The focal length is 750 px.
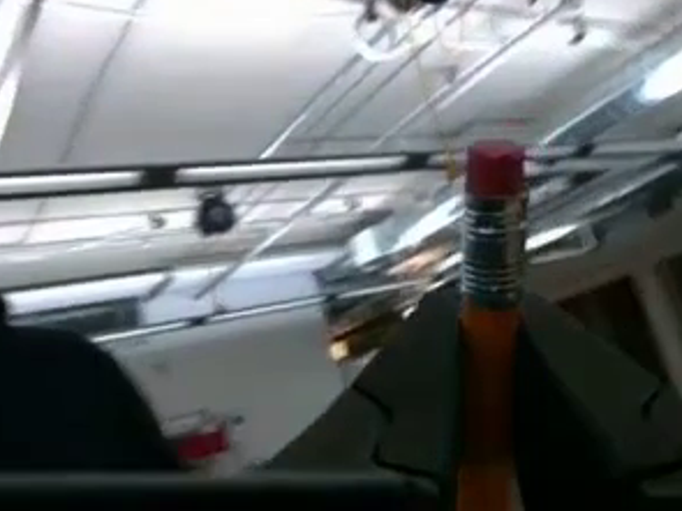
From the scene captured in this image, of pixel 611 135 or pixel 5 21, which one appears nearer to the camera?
pixel 5 21

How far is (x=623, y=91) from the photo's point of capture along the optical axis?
4.462m

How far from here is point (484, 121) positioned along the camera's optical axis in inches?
188.54

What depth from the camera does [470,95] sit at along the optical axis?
438.5cm

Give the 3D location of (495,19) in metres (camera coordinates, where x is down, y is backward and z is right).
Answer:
(-1.193, -3.659, 0.787)

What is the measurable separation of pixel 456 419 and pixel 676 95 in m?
4.962

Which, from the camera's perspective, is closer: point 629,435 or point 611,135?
point 629,435

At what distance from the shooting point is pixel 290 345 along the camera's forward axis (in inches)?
223.70

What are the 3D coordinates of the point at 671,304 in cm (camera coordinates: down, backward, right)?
(34.9, -520.0, 236.5)

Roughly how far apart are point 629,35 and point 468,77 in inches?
39.49

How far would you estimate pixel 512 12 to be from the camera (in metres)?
3.646

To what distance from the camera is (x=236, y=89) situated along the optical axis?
147.19 inches

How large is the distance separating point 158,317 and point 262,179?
8.777 feet

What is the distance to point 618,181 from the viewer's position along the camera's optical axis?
531.1 cm

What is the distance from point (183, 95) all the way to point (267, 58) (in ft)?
1.511

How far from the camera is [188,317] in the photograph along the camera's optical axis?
5549 mm

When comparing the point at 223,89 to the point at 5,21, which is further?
the point at 223,89
